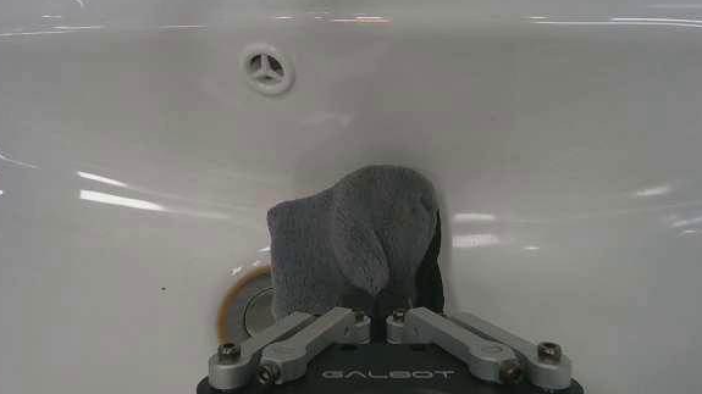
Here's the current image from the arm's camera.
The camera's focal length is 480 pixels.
What gripper opening do I need for the round metal drain at (269, 72)? Roughly is fine.
Answer: 28mm.
I want the one farther from the camera, the washbasin or the round metal drain at (269, 72).
Answer: The round metal drain.
